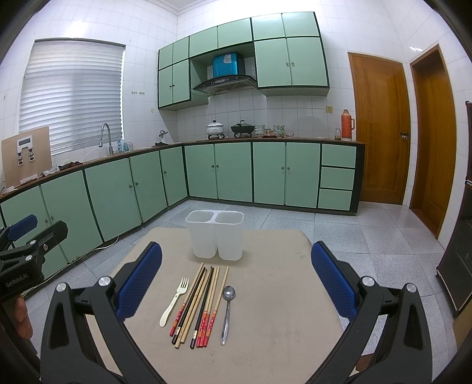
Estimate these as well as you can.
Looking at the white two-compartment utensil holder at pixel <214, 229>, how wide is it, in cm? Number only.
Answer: 14.2
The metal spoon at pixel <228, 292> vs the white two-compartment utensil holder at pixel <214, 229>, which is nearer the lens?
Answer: metal spoon
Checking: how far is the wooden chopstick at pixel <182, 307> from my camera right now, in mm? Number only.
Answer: 321
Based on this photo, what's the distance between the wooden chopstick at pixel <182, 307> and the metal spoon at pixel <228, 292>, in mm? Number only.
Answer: 110
